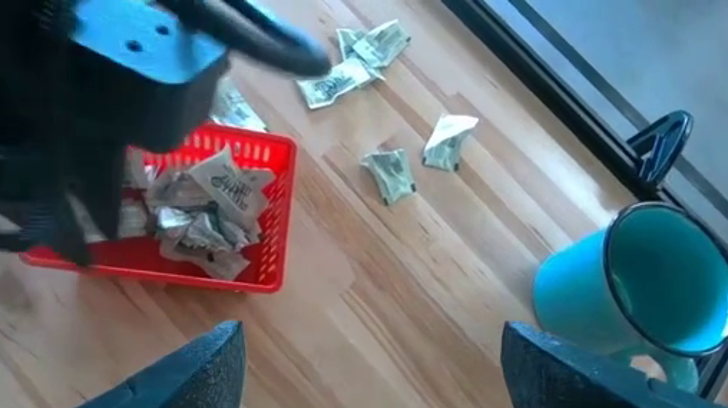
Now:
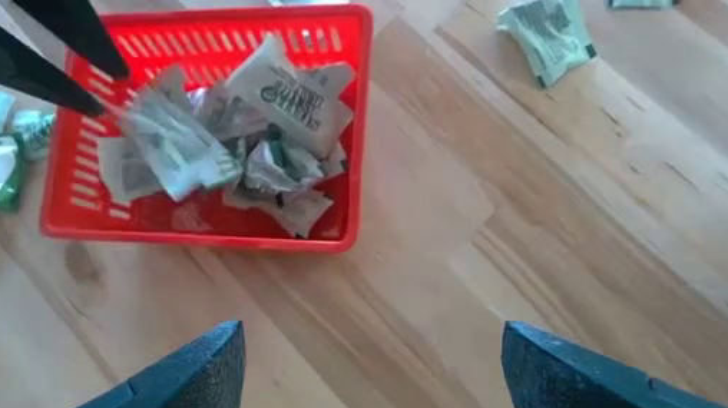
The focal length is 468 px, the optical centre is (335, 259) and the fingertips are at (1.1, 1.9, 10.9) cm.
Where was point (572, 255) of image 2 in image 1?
[401, 309]
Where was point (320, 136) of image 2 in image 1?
[246, 215]
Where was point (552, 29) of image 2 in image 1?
[393, 171]
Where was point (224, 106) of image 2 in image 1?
[170, 182]
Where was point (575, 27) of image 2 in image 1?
[405, 172]
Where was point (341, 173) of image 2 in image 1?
[257, 243]
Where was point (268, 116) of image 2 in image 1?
[213, 196]
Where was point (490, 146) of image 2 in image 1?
[354, 236]
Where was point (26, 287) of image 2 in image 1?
out of view
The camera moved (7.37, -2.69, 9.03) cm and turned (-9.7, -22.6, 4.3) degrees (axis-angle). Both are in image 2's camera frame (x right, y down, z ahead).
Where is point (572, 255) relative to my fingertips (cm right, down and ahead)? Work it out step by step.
Same point in image 1: (401, 309)
Lens distortion: small
With the camera's turn undone = (401, 309) rotated by (9.7, 22.6, -4.3) degrees = (613, 216)
Disparity in x = 613 − 572 = 41 px
Pixels from centre = 613 − 335 = 278 px
Depth = (focal length × move right − pixels from centre × move ahead) ÷ disparity = (468 × 7.37 − 278 × 9.03) ÷ 41 = (3449.16 − 2510.34) ÷ 41 = 938.82 ÷ 41 = 22.9 cm
Right of the camera = (x − centre x) × depth ÷ focal length = (572 − 335) × 22.9 ÷ 468 = 11.6 cm
Down from the camera = (y − centre y) × depth ÷ focal length = (255 − 259) × 22.9 ÷ 468 = -0.2 cm
From the fingertips = (right, down, depth) − fingertips = (11.6, -0.2, 22.9) − (1.1, 1.9, 10.9) = (10.5, -2.1, 12.0) cm
Between the fingers? no
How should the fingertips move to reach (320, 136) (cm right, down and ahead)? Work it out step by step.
Same point in image 1: (246, 215)
Lens distortion: small
With the camera's turn undone = (246, 215) rotated by (9.7, 22.6, -4.3) degrees = (427, 132)
Disparity in x = 427 − 320 = 107 px
Pixels from centre = 427 − 335 = 92 px
Depth = (focal length × move right − pixels from centre × move ahead) ÷ disparity = (468 × 7.37 − 92 × 9.03) ÷ 107 = (3449.16 − 830.76) ÷ 107 = 2618.4 ÷ 107 = 24.5 cm
Right of the camera = (x − centre x) × depth ÷ focal length = (320 − 335) × 24.5 ÷ 468 = -0.8 cm
Down from the camera = (y − centre y) × depth ÷ focal length = (136 − 259) × 24.5 ÷ 468 = -6.4 cm
From the fingertips = (right, down, depth) − fingertips = (-0.8, -6.4, 24.5) − (1.1, 1.9, 10.9) = (-1.9, -8.3, 13.6) cm
Between the fingers? no
